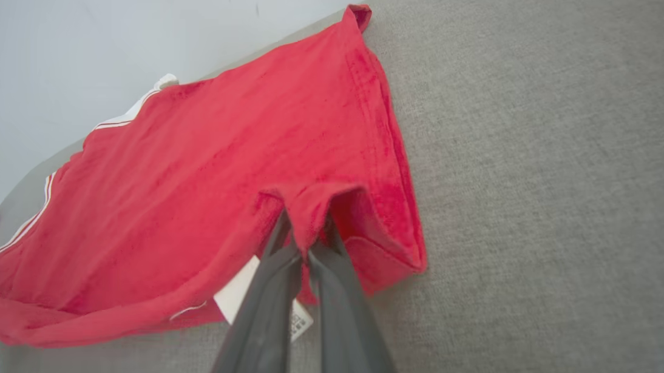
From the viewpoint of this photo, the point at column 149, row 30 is 51.6 centimeters away.
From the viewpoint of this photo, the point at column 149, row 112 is 34.7 centimeters away.
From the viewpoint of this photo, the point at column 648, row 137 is 13.3 centimeters away.
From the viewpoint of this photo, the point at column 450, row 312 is 12.4 centimeters away.
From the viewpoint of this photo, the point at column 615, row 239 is 11.7 centimeters away.
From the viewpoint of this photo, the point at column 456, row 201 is 14.8 centimeters away.
